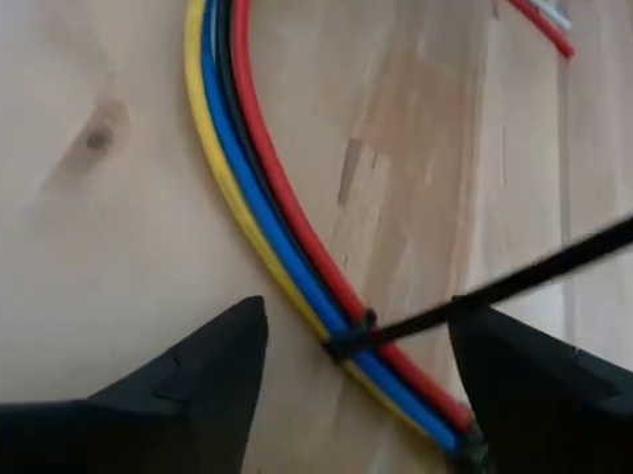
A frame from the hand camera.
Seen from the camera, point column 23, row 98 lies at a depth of 11 cm.
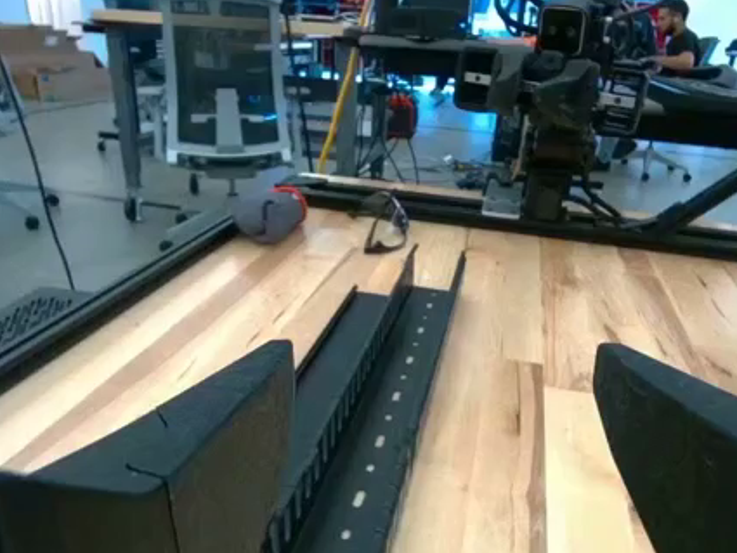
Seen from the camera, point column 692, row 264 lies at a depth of 62 cm.
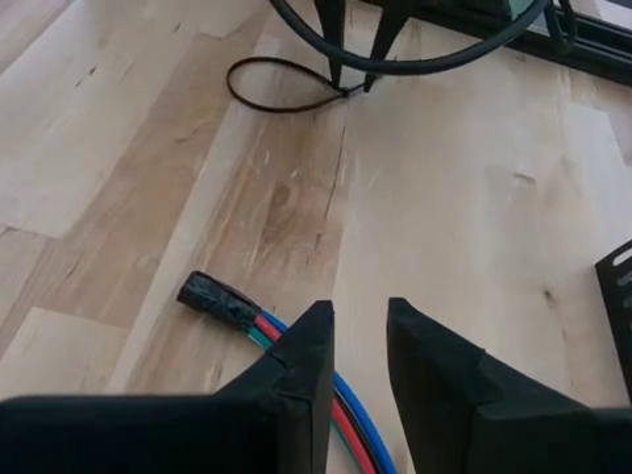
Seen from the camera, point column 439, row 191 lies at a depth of 28 cm.
